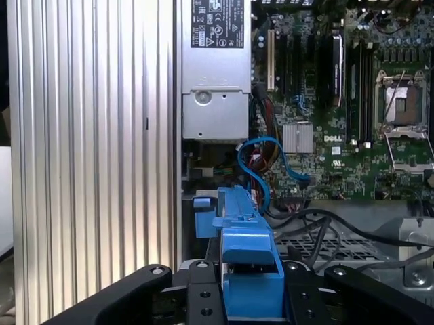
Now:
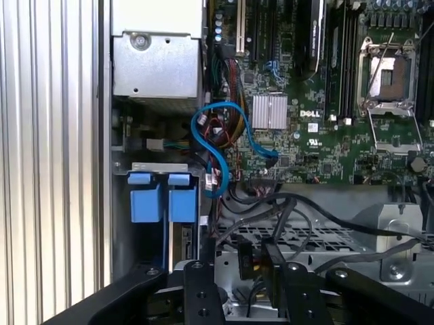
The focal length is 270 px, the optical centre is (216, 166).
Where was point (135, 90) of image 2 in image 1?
[200, 134]
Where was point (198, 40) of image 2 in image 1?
[248, 94]
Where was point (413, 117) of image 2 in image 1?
[427, 139]
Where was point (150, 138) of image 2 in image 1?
[204, 167]
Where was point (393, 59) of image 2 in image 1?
[406, 89]
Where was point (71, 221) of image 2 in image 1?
[126, 236]
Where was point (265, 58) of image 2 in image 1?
[292, 92]
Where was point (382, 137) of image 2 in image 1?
[399, 156]
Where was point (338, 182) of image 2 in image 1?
[361, 198]
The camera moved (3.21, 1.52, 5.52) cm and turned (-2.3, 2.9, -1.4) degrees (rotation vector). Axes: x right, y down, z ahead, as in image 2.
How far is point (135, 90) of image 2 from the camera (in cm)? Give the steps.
Match in image 1: (200, 134)
Lens distortion: small
With the camera's turn undone = (200, 134) rotated by (2.3, -2.9, 1.4) degrees = (187, 122)
Shift in x = 187 - 135 = 52 px
Pixels from centre = 187 - 216 = -29 px
Depth = (focal length * move right - pixels from centre * move ahead) / shift = (270 * 3.21 - (-29) * 5.52) / 52 = (866.7 - (-160.08)) / 52 = 1026.78 / 52 = 19.7 cm
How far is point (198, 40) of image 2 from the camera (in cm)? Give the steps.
Match in image 1: (248, 94)
Lens distortion: small
With the camera's turn undone = (248, 94) rotated by (2.3, -2.9, 1.4) degrees = (236, 83)
Shift in y = 83 - 40 = 43 px
Pixels from centre = 83 - 166 = -83 px
Depth = (focal length * move down - pixels from centre * move ahead) / shift = (270 * 1.52 - (-83) * 5.52) / 43 = (410.4 - (-458.16)) / 43 = 868.56 / 43 = 20.2 cm
